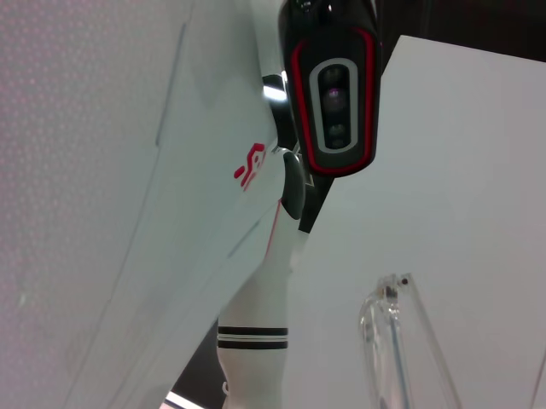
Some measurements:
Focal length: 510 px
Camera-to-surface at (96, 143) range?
It's about 17.6 cm away.
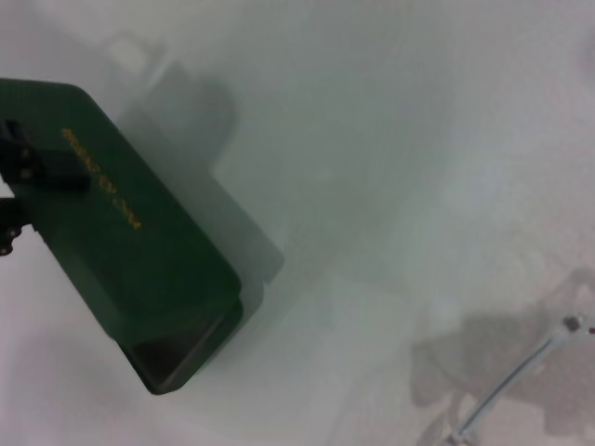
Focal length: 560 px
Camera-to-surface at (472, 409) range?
It's about 24.6 cm away.
